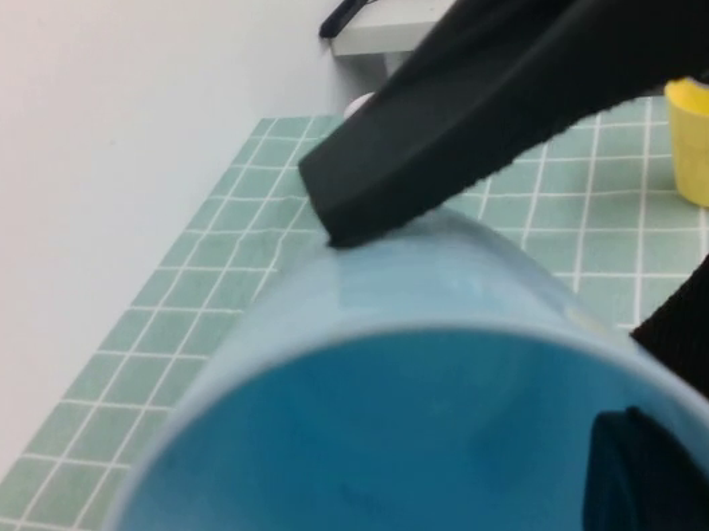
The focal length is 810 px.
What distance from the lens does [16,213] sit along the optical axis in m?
0.556

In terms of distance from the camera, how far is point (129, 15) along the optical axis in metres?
0.648

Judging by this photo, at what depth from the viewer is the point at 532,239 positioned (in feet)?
2.006

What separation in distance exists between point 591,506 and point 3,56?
1.713 ft

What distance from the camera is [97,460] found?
520 millimetres

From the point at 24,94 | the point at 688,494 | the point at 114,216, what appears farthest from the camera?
the point at 114,216

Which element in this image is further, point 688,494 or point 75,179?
point 75,179

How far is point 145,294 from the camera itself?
64.7 cm

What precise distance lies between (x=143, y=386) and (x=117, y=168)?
18.5cm

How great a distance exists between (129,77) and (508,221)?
32.0cm

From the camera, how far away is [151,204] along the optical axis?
2.264 feet

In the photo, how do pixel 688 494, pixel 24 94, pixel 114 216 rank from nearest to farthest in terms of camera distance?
pixel 688 494 → pixel 24 94 → pixel 114 216

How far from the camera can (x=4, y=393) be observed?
1.823ft

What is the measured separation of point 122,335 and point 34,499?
14.3 centimetres

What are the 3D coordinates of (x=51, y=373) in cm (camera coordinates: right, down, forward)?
(-21.8, 7.8, 59.3)

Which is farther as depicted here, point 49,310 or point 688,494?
point 49,310

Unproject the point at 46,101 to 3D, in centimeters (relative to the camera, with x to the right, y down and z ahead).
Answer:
(-21.4, -11.5, 57.3)

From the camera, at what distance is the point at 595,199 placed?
2.086 feet

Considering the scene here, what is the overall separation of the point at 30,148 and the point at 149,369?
0.567 feet

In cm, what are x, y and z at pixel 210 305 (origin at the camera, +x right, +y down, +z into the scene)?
(-11.0, 3.0, 62.1)

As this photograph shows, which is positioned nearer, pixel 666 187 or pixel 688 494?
pixel 688 494

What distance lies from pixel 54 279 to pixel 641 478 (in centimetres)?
55.8

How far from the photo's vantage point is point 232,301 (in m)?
0.619
